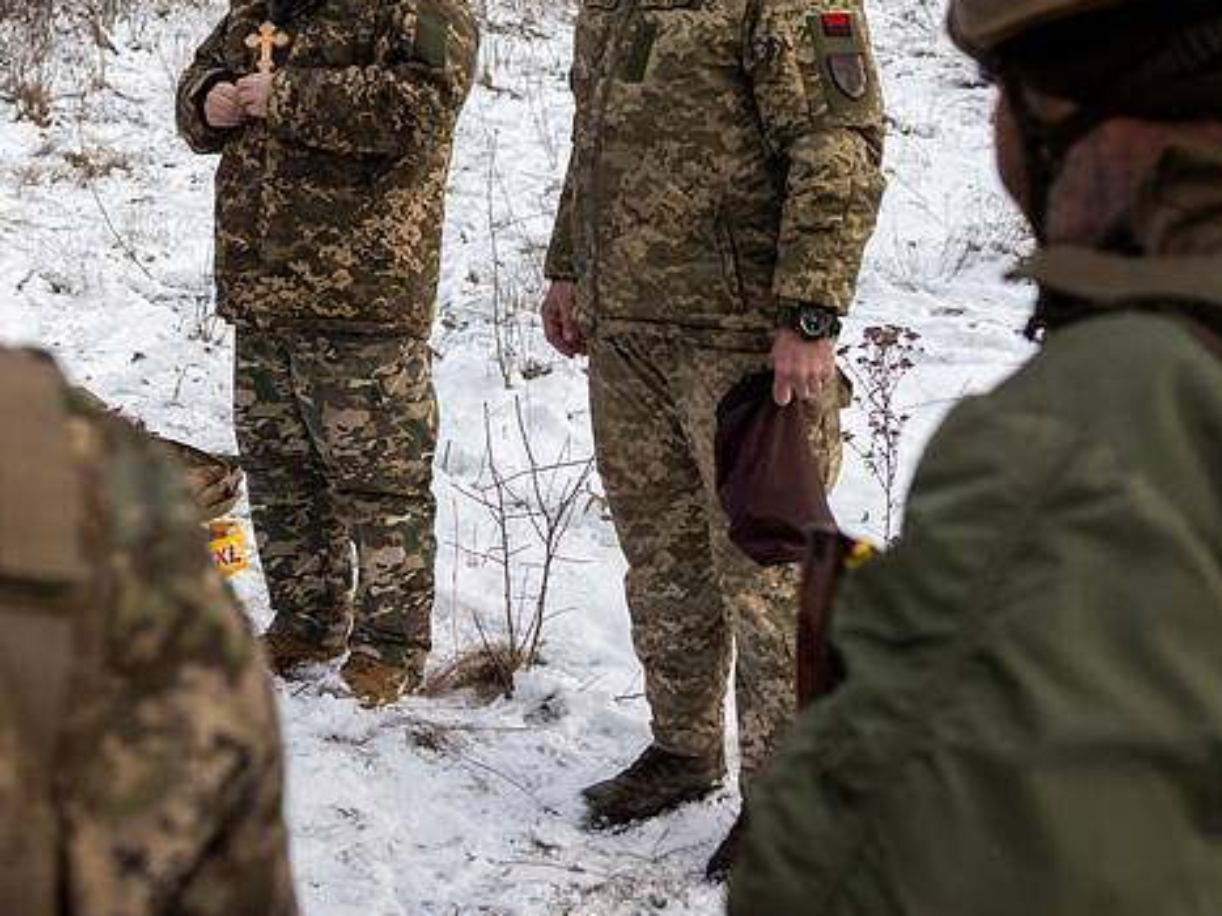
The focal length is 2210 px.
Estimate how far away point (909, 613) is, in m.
1.409
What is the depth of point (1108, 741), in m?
1.324
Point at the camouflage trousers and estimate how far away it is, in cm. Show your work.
Pixel: (692, 543)
Opposite edges: (652, 328), (739, 781)
Apparent span = sqrt((739 - 652)**2 + (781 - 328)**2) = 461 px
Physical span ~ 70.3 cm
Distance = focal length * physical span / apparent span = 2210 * 70.3 / 461 = 337.0 cm
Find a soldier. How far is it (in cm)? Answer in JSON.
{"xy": [702, 247], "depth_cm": 324.4}
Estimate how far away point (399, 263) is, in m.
3.715
